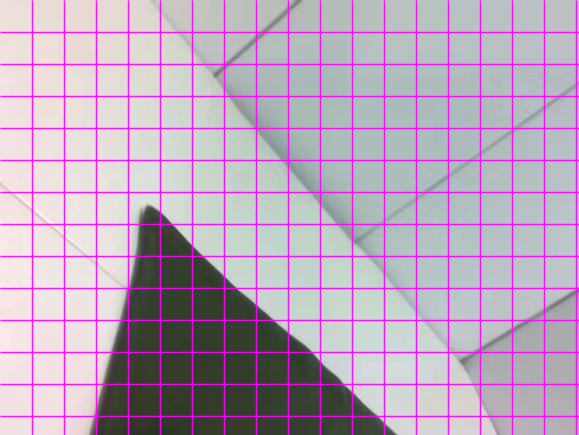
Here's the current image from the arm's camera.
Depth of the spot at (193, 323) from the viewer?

363 mm

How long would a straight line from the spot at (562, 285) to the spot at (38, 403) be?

1093 mm

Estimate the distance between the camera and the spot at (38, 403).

227 mm

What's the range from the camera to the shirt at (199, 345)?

353 mm

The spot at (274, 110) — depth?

903 mm

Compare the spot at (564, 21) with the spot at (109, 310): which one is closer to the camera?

The spot at (109, 310)

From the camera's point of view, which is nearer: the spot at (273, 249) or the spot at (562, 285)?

The spot at (273, 249)

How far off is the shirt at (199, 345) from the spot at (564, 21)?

808 mm

